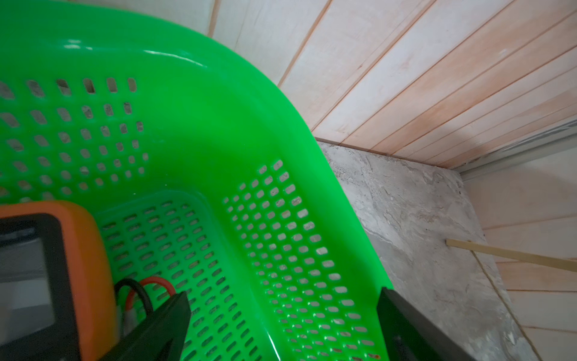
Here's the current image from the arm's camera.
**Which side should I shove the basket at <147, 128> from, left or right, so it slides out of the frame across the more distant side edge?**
Left.

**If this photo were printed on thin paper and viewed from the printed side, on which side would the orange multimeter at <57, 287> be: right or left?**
Left.

